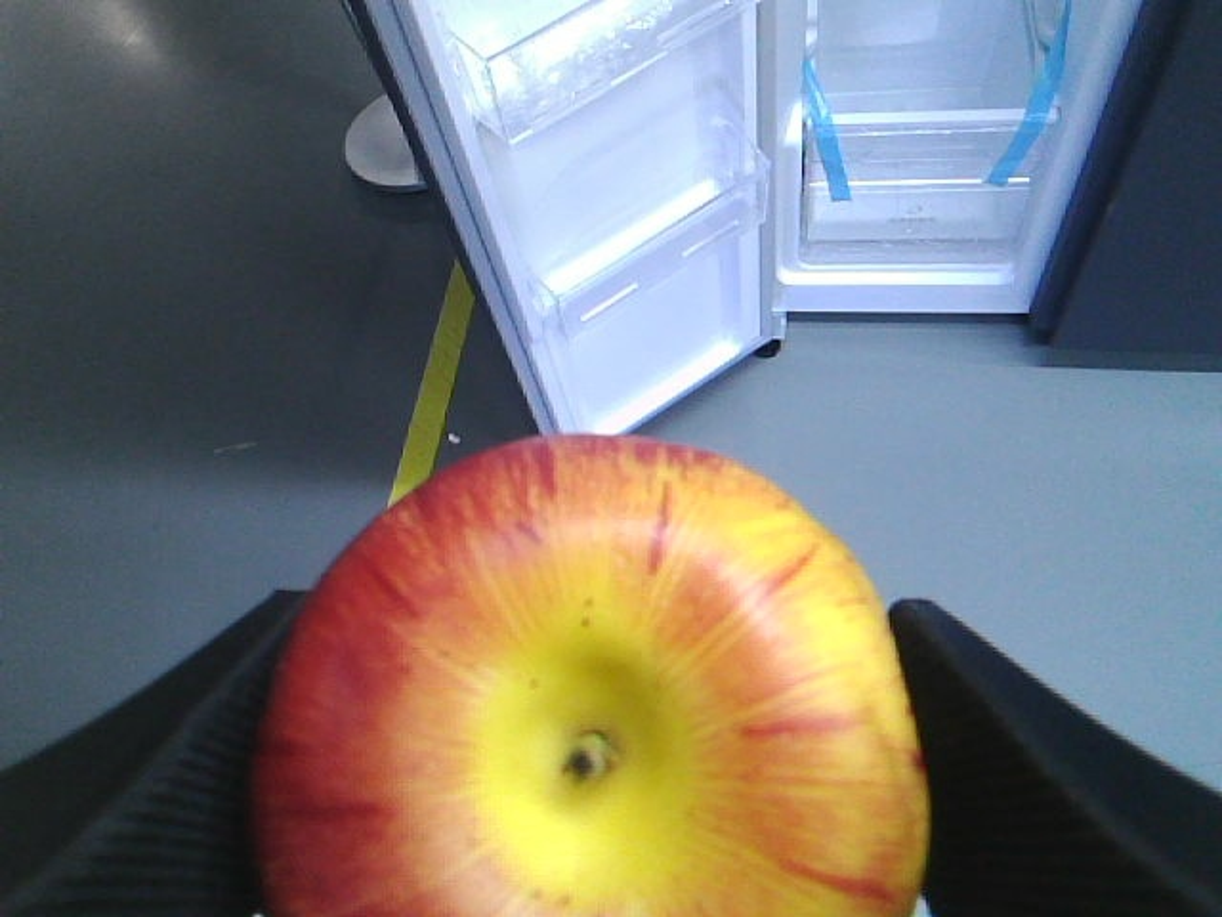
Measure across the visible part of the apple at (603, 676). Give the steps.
Real size ≈ 6.3 cm
Edges: (275, 676), (900, 676)
Apparent size = 900 - 275 = 625 px
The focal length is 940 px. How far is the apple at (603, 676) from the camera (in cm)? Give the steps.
Depth = focal length * real size / apparent size = 940 * 6.3 / 625 = 9.5 cm
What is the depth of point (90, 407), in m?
1.58
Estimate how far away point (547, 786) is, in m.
0.09
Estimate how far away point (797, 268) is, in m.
1.37
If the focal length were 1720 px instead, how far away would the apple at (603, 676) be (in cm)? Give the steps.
Depth = focal length * real size / apparent size = 1720 * 6.3 / 625 = 17.3 cm
